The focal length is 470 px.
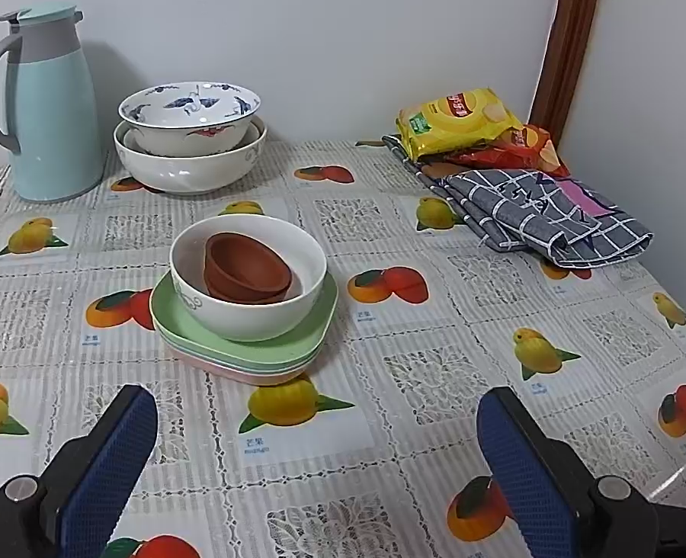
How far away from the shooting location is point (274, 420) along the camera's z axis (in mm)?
327

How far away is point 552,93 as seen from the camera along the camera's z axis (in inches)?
31.76

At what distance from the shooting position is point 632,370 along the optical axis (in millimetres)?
416

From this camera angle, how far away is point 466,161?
69.6 centimetres

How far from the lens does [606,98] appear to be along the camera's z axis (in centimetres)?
72.3

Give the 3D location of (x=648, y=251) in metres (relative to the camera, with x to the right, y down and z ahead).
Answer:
(0.532, -0.043, 0.690)

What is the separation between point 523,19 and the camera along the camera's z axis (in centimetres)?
72.6

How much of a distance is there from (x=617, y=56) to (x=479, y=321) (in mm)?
614

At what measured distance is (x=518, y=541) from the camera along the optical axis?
10.77 inches

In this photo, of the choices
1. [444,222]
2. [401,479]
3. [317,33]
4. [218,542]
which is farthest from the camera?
[317,33]

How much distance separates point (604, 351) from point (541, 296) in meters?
0.10

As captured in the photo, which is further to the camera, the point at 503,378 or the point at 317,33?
the point at 317,33

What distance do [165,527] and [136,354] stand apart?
0.502 ft

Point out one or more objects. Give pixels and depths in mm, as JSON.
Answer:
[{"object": "table", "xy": [402, 500], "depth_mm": 294}]

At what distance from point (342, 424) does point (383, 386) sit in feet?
0.17

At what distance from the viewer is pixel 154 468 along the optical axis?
27.8 cm

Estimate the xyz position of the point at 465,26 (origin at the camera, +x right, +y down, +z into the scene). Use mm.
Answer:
(216, -431, 704)

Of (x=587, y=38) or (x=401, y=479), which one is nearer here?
(x=401, y=479)
